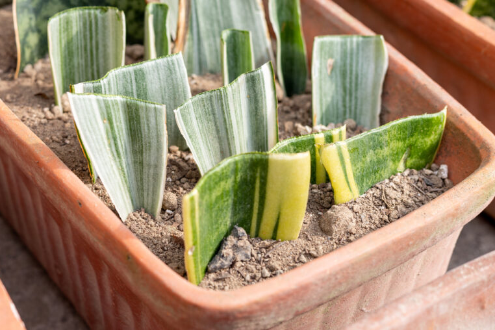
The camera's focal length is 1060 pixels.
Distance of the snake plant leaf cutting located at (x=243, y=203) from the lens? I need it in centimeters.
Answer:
Around 50.3cm.
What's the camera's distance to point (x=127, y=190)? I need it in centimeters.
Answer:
Approximately 53.1cm.
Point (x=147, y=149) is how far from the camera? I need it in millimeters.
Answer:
Its depth is about 527mm.
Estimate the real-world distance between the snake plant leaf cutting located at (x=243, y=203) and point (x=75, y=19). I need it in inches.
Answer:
Around 6.7in.
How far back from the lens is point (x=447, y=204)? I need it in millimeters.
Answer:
Its depth is about 503mm.
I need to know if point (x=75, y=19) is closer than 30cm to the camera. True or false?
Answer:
false
